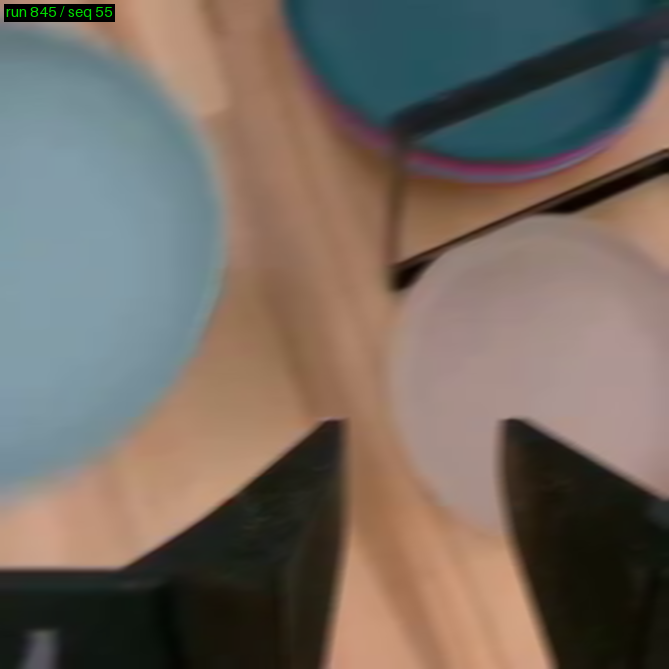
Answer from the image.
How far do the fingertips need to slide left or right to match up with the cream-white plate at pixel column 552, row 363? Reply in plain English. 0.093 metres right, approximately.
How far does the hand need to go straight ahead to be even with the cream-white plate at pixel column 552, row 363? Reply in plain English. Estimated 0.230 metres.
